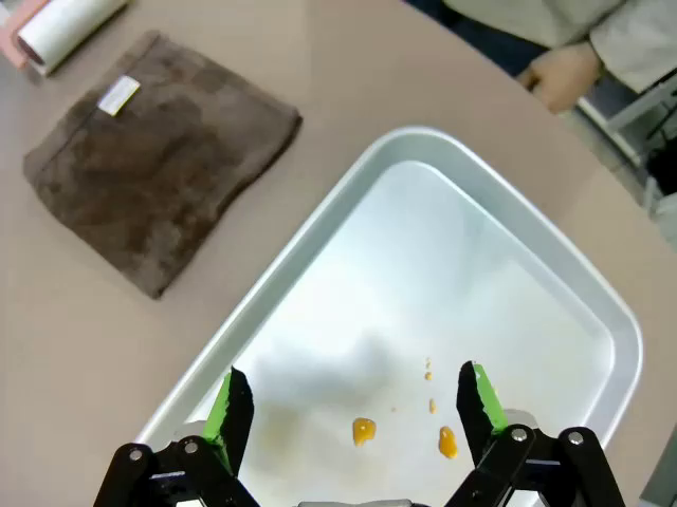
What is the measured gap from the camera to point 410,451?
0.785 ft

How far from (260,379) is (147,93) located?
0.22 m

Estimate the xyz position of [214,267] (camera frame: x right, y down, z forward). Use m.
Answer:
(-0.082, 0.005, 0.245)

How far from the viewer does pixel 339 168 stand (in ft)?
0.89

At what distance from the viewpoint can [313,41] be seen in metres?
0.29

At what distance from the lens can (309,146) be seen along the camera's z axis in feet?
0.88

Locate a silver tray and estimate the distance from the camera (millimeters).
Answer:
(444, 264), 266 millimeters

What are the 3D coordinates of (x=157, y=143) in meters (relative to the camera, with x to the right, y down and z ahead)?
(-0.128, -0.083, 0.243)

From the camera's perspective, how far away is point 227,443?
0.11 meters

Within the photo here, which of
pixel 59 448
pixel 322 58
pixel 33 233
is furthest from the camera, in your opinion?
pixel 322 58

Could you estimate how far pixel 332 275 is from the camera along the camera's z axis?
0.827 feet

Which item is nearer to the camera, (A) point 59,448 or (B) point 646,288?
(A) point 59,448

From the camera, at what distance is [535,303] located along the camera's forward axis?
272 mm

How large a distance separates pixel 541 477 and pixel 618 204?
0.34 m

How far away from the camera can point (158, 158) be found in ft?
0.79

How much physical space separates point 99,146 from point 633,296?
18.62 inches

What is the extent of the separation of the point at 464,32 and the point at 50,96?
488mm

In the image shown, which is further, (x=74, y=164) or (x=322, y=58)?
(x=322, y=58)
